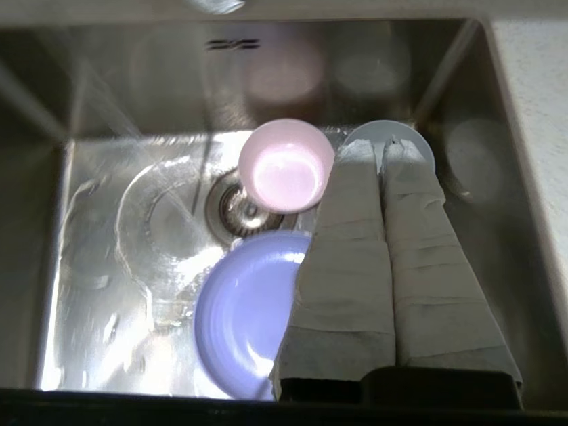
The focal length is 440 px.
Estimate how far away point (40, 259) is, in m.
0.508
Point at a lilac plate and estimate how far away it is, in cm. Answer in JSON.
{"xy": [246, 294], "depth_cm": 51.6}
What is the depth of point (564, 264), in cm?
35.3
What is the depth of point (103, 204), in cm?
55.8
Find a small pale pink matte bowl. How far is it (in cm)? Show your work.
Pixel: (288, 154)
Edge pixels: (270, 210), (298, 120)
Size in pixels = sqrt((298 - 270)^2 + (210 - 120)^2) = 94 px
Physical size ≈ 12.3 cm
Distance from the camera = focal length * physical size / size in pixels = 440 * 12.3 / 94 = 57.6 cm
